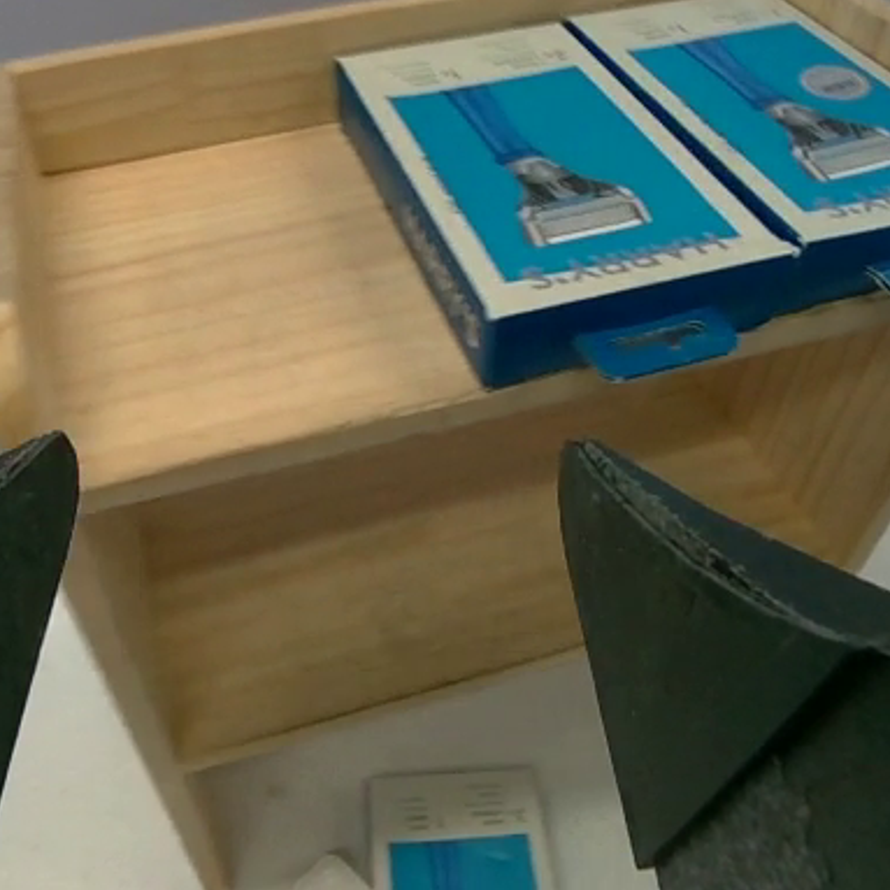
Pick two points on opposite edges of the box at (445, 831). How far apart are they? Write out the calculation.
True size ≈ 10.9 cm
Edges: (372, 831), (544, 831)
Apparent size = 544 − 372 = 172 px
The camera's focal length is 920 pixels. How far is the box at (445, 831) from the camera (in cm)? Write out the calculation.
Depth = focal length × true size ÷ apparent size = 920 × 10.9 ÷ 172 = 58.3 cm
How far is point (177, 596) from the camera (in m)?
0.504
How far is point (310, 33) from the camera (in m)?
0.410
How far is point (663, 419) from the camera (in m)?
0.584
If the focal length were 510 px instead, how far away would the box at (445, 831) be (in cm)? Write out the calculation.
Depth = focal length × true size ÷ apparent size = 510 × 10.9 ÷ 172 = 32.3 cm
